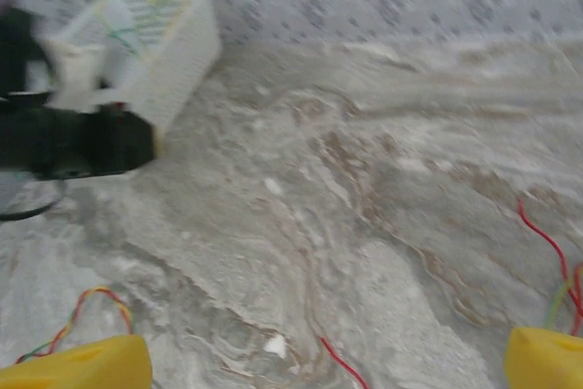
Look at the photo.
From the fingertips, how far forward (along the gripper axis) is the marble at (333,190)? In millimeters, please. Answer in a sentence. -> Measured along the approach axis, the fingertips are short of the marble at (333,190) by 313 millimeters.
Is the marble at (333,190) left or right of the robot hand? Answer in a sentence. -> From the hand's current position, the marble at (333,190) is to the right.
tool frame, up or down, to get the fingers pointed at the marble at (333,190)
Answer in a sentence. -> To aim directly at the marble at (333,190), the end effector must shift, in its own frame, down.
